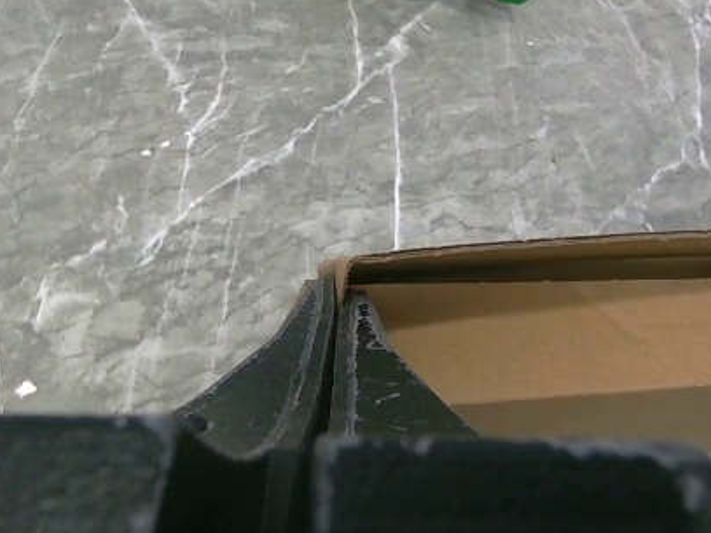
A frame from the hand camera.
### The surface at (360, 364) — depth?
[a] 0.10 meters
[b] 0.17 meters
a

### Checking: how far is the surface at (521, 194) from my camera right now?
[a] 0.18 meters
[b] 0.08 meters
[c] 0.79 meters
[d] 0.38 meters
d

### The surface at (390, 425) — depth?
[a] 0.15 meters
[b] 0.08 meters
b

### Need to know the nearer one: the surface at (48, 444) or the surface at (98, 324).
[a] the surface at (98, 324)
[b] the surface at (48, 444)
b

